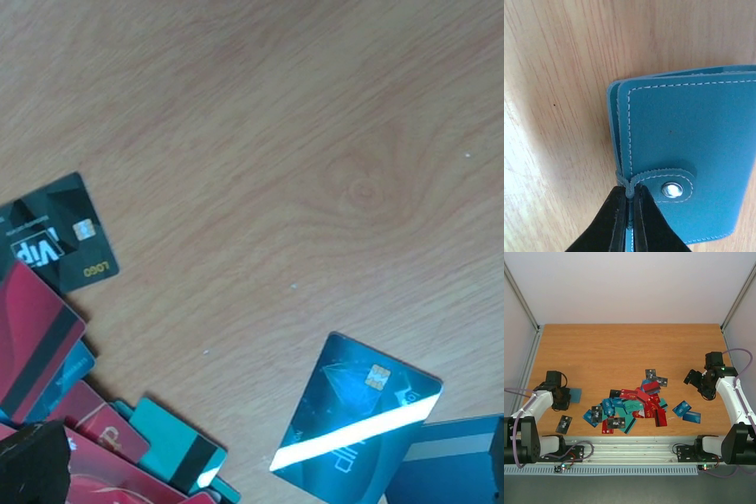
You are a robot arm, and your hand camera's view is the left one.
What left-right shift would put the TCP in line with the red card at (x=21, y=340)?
left 14 centimeters
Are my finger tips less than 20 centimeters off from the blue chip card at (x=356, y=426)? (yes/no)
yes
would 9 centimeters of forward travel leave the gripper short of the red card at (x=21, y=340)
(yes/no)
yes
